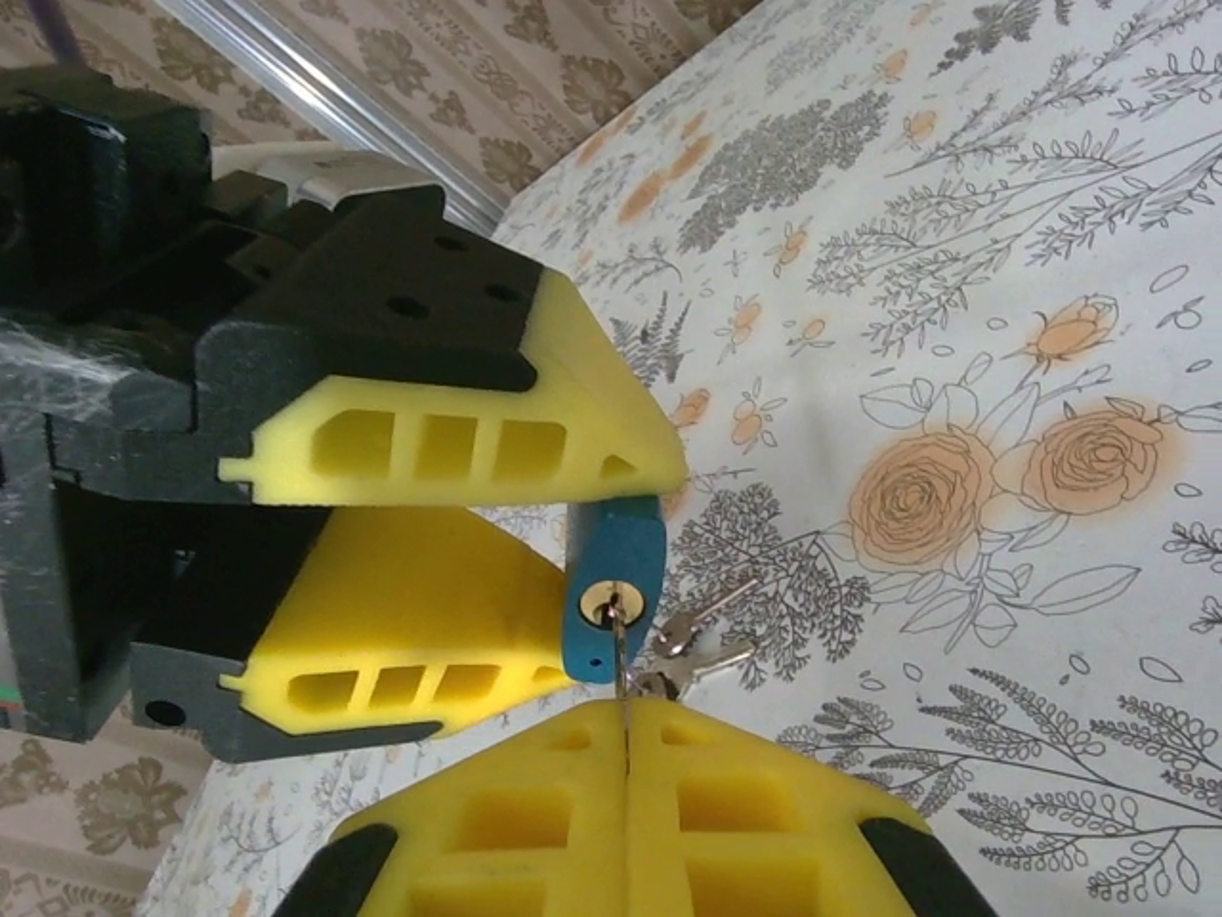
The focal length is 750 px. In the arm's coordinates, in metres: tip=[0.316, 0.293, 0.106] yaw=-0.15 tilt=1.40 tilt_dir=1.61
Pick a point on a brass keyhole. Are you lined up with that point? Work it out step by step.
Brass keyhole: at (610, 606)
Spot straight below the gripper: below the picture
Error right in the picture ~ -0.007 m
Error up in the picture ~ 0.029 m
Picture right, in the arm's axes = (cos(yaw), sin(yaw)) = (cos(-0.15), sin(-0.15)) = (0.989, -0.149)
Picture up, in the arm's axes = (-sin(yaw), cos(yaw)) = (0.149, 0.989)
Move = error right * picture right + error up * picture up = -0.007 * (0.989, -0.149) + 0.029 * (0.149, 0.989) = (-0.003, 0.030) m
New position = tip + move = (0.316, 0.293) + (-0.003, 0.030) = (0.313, 0.323) m
Length of the move = sqrt((-0.003)**2 + 0.030**2) = 0.030 m
Lined up (within 0.02 m)? 0.030 >= 0.02, so no
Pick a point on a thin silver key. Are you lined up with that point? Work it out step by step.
Thin silver key: at (619, 673)
Spot straight below the gripper: below the picture
Error right in the picture ~ -0.015 m
Error up in the picture ~ 0.024 m
Picture right, in the arm's axes = (cos(yaw), sin(yaw)) = (cos(-0.15), sin(-0.15)) = (0.989, -0.149)
Picture up, in the arm's axes = (-sin(yaw), cos(yaw)) = (0.149, 0.989)
Move = error right * picture right + error up * picture up = -0.015 * (0.989, -0.149) + 0.024 * (0.149, 0.989) = (-0.011, 0.026) m
New position = tip + move = (0.316, 0.293) + (-0.011, 0.026) = (0.305, 0.319) m
Length of the move = sqrt((-0.011)**2 + 0.026**2) = 0.028 m
Lined up (within 0.02 m)? 0.028 >= 0.02, so no
